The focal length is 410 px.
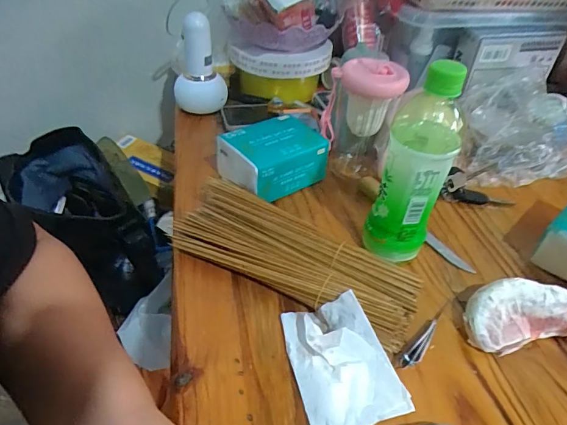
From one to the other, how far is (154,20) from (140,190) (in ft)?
1.085

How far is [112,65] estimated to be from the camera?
927mm

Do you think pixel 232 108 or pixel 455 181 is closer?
pixel 455 181

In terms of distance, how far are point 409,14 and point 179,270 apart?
0.506 m

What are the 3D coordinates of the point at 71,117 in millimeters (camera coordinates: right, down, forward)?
(-528, -238, 1017)

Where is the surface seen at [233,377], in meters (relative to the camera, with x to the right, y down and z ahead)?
(-0.043, 0.141, 0.349)

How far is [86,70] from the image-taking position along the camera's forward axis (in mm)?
957

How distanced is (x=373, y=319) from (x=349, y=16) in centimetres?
54.5

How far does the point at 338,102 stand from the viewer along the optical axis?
517 millimetres

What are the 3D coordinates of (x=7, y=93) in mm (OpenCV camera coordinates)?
(-682, -294, 1008)

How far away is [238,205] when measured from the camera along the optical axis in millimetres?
465

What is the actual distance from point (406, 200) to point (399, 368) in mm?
155

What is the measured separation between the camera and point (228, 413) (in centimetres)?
32.6

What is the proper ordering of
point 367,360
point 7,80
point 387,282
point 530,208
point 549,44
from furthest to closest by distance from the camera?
point 7,80
point 549,44
point 530,208
point 387,282
point 367,360

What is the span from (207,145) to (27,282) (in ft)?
1.236

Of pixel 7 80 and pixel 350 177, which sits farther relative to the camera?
pixel 7 80

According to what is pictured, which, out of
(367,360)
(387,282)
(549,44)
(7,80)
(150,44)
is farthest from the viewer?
(7,80)

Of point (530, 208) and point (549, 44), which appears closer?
point (530, 208)

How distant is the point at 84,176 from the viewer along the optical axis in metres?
0.811

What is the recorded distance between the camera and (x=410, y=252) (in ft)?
1.462

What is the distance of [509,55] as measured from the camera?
0.621 metres

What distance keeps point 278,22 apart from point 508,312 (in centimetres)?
48.6

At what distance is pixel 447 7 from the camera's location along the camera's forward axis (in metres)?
0.587
